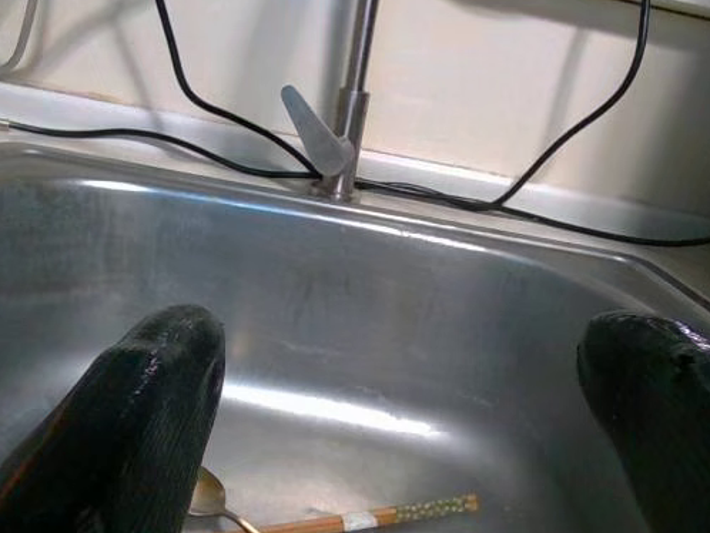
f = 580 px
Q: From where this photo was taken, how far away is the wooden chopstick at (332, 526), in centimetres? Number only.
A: 40.2
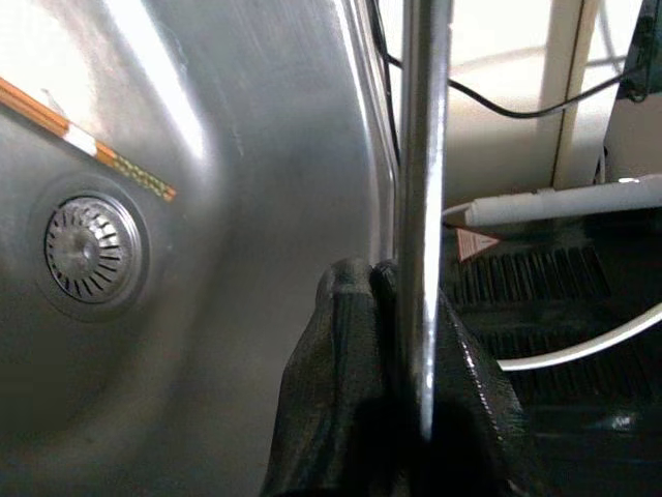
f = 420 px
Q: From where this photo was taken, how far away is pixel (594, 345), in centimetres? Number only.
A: 27.3
